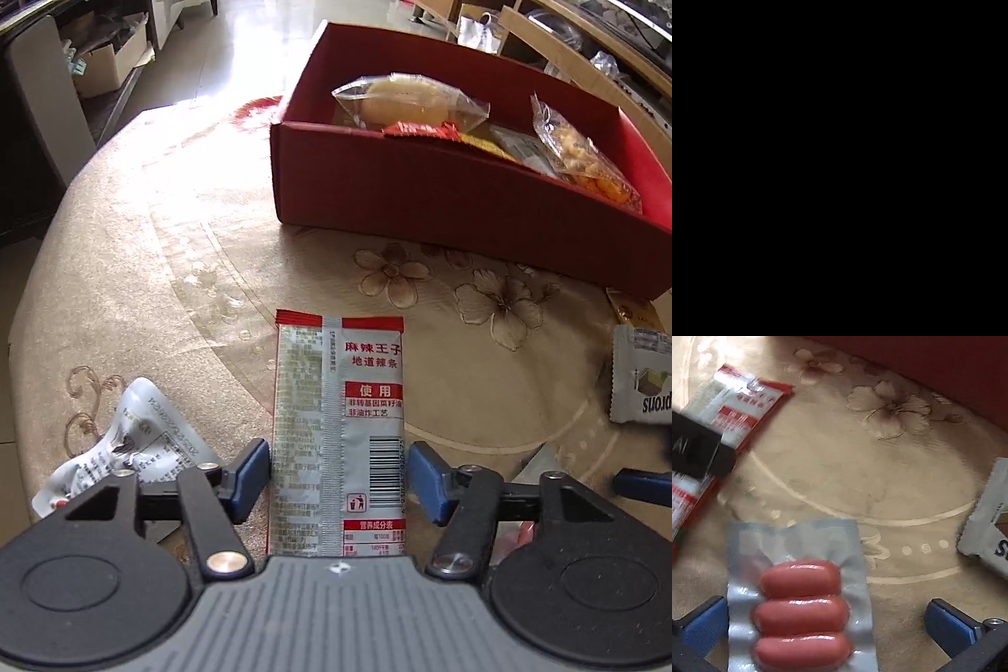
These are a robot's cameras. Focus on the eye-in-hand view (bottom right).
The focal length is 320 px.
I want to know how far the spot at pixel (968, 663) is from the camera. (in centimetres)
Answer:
6.6 centimetres.
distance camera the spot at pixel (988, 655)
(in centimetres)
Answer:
6.9 centimetres.
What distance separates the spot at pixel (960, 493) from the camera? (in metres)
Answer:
0.172 metres.
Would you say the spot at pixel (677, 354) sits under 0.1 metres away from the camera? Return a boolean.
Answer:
False
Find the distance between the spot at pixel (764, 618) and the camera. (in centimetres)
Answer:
11.6 centimetres.
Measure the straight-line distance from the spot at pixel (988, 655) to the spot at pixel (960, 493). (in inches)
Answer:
4.5 inches.
